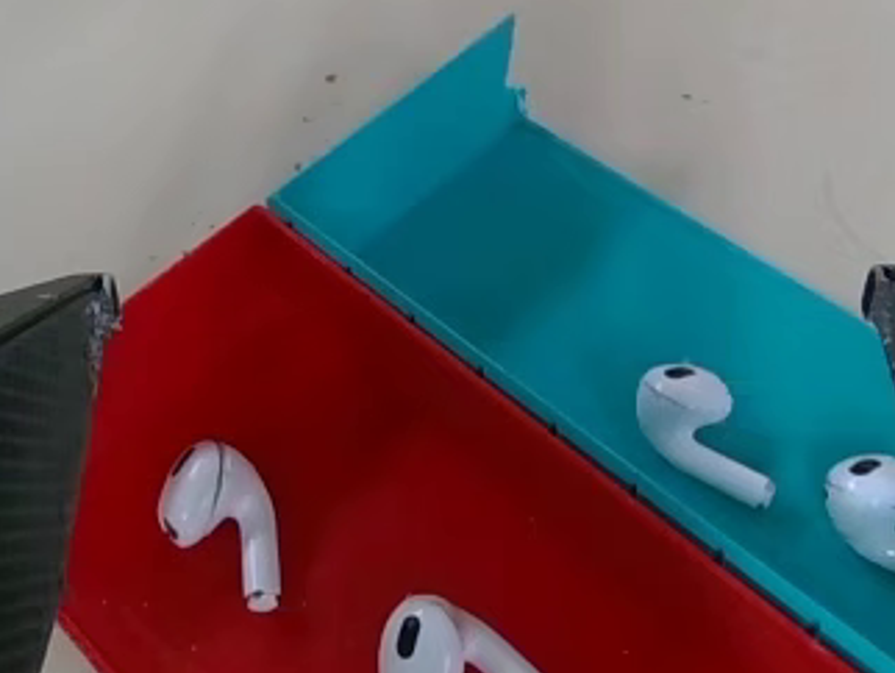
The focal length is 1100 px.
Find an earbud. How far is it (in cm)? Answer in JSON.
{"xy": [215, 485], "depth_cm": 19.5}
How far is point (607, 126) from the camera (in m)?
0.278
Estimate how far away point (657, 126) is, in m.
0.277
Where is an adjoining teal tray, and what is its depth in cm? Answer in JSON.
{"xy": [529, 304], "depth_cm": 23.5}
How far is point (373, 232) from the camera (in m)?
0.239
